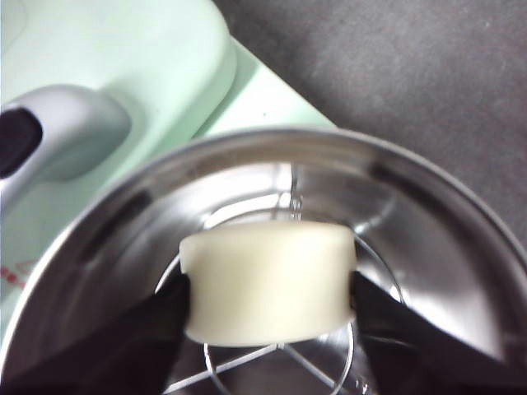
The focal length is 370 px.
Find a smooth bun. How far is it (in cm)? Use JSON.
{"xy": [270, 280], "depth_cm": 10.0}
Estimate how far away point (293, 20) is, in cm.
23.9
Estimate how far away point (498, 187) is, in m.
0.241
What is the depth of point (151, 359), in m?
0.090
